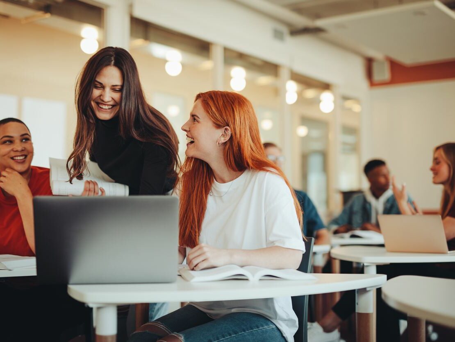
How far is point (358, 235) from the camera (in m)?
3.516
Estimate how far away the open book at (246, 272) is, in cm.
144.1
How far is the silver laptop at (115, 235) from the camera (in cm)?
130.0
